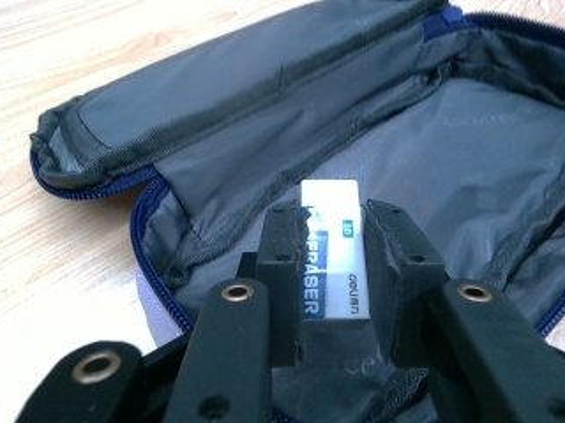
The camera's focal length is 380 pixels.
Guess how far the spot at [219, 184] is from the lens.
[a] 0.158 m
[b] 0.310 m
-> [a]
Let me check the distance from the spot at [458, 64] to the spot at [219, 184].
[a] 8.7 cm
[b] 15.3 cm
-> [b]
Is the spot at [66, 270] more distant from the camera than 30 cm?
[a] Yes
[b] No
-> [b]
